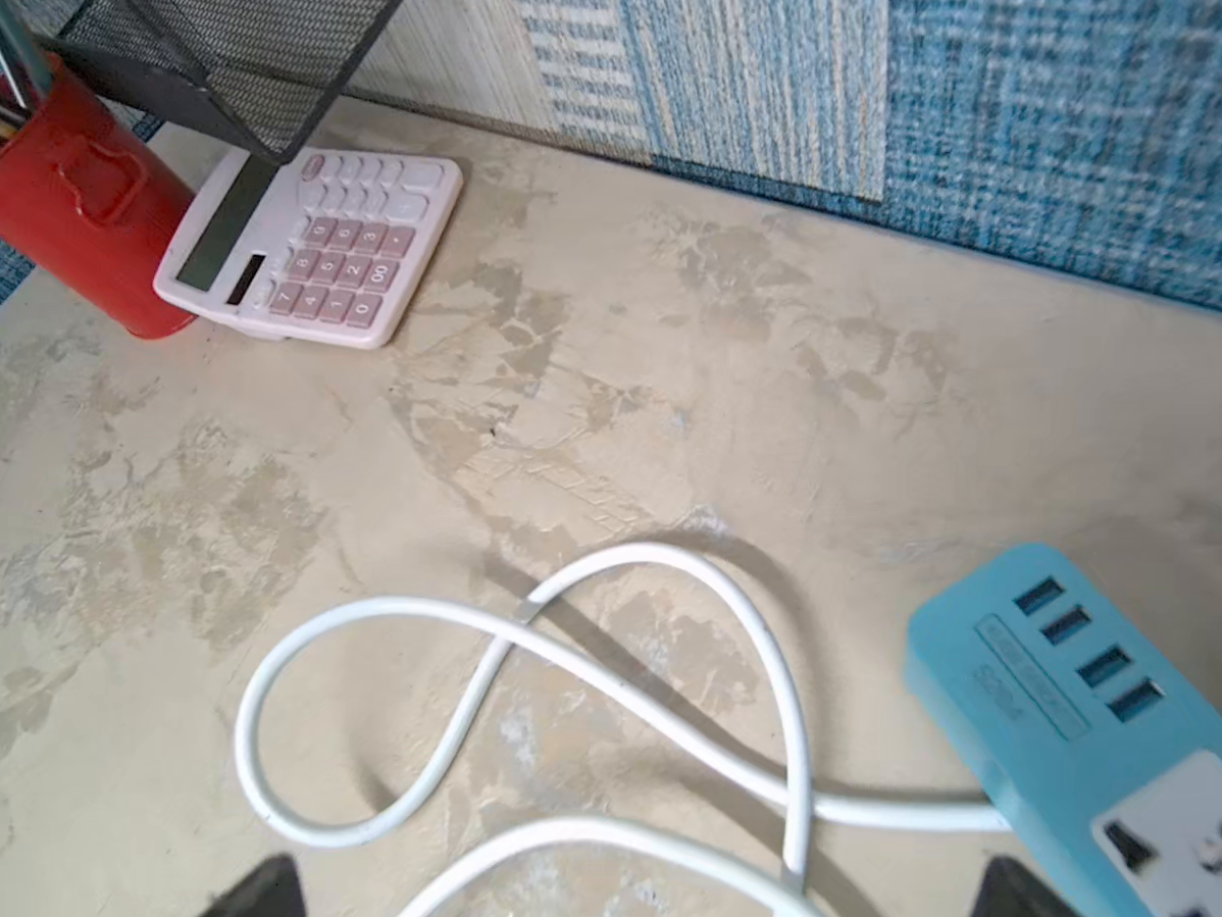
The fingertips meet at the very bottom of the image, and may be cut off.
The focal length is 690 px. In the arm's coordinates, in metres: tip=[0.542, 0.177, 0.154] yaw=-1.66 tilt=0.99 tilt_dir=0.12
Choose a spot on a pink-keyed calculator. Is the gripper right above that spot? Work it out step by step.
Pink-keyed calculator: pixel (318, 246)
Going straight down, the gripper lands at: (770, 914)
Error right in the picture: about -0.224 m
Error up in the picture: about 0.305 m
Picture right, in the arm's axes = (cos(yaw), sin(yaw)) = (cos(-1.66), sin(-1.66)) = (-0.089, -0.996)
Picture up, in the arm's axes = (-sin(yaw), cos(yaw)) = (0.996, -0.089)
Move = error right * picture right + error up * picture up = -0.224 * (-0.089, -0.996) + 0.305 * (0.996, -0.089) = (0.324, 0.196) m
Goal = tip + move = (0.542, 0.177) + (0.324, 0.196) = (0.866, 0.373) m
Length of the move = sqrt(0.324^2 + 0.196^2) = 0.379 m
Lined up (within 0.02 m)? 0.379 >= 0.02, so no
